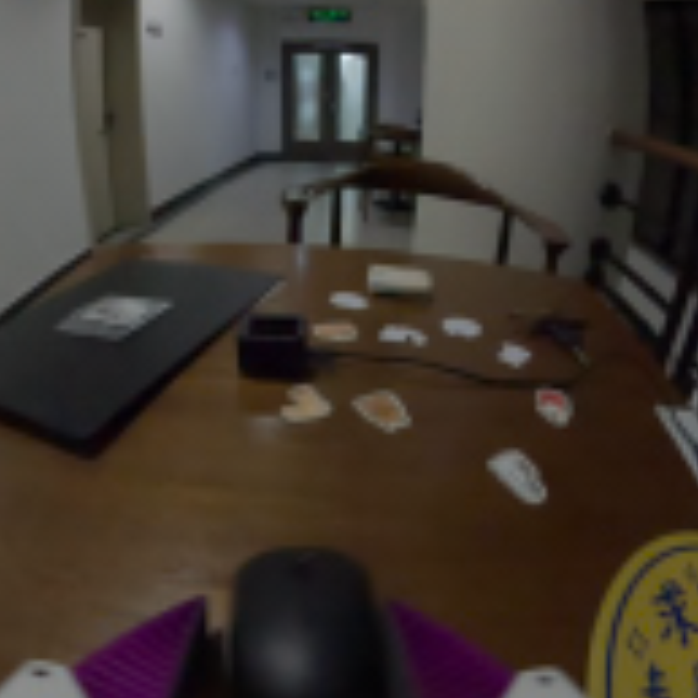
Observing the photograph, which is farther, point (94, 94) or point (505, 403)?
point (94, 94)

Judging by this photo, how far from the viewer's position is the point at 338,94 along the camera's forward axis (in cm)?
616.9

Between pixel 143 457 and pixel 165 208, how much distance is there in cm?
421.7

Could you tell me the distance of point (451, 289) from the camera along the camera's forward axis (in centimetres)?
54.1

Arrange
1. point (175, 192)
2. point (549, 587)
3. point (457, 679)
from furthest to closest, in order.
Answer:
point (175, 192), point (549, 587), point (457, 679)

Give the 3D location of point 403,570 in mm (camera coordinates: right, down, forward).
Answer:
(29, 106, 211)

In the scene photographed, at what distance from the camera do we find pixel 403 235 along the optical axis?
3.876 metres

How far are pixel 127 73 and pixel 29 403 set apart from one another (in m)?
3.617

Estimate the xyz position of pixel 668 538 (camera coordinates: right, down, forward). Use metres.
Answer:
(0.210, 0.106, 0.232)

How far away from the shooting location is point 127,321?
1.300 feet

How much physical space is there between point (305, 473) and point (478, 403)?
0.148 meters

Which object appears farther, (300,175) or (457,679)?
(300,175)

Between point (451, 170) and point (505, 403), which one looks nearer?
point (505, 403)

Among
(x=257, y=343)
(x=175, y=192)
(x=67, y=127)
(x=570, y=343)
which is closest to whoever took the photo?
(x=257, y=343)

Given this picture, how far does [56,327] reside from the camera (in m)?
0.387

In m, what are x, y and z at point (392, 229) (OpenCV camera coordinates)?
(0.386, -1.037, 4.005)

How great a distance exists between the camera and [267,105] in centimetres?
625.7

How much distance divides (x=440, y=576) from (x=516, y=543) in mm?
51

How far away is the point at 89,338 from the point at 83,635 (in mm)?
278

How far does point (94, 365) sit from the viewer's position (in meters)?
0.332

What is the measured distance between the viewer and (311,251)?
0.620m

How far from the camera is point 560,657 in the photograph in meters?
0.169

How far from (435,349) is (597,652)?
28.3 cm
